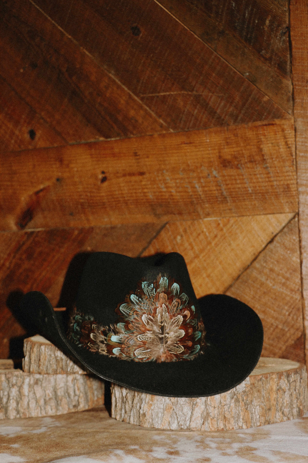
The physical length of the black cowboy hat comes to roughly 33.9cm.
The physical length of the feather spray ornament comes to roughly 18.6cm.
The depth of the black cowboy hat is 89.2cm.
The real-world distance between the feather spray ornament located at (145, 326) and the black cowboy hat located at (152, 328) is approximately 1.0cm.
